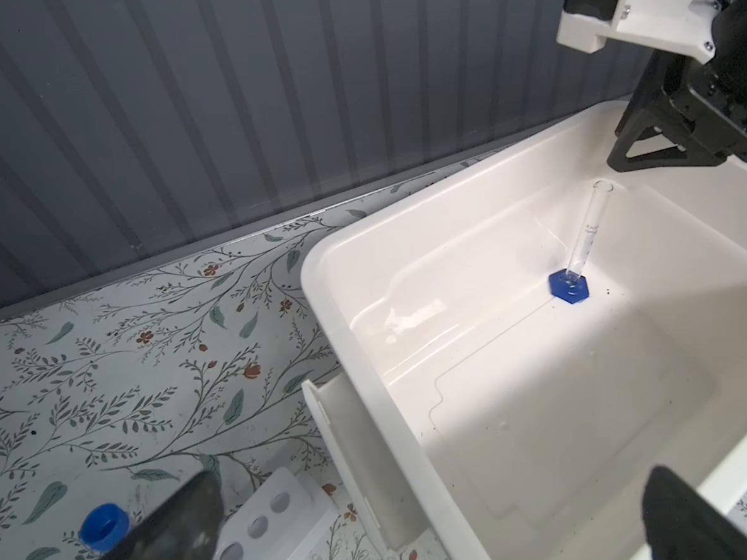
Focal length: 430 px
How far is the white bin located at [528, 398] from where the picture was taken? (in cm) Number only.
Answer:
38.4
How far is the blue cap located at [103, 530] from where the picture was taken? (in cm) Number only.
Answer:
18.5
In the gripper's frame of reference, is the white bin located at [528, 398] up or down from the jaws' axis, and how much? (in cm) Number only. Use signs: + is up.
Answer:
-19.7
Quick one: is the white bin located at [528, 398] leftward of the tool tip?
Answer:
no
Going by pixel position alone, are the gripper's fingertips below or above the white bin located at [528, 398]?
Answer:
below
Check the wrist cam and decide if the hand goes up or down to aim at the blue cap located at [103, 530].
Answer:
down
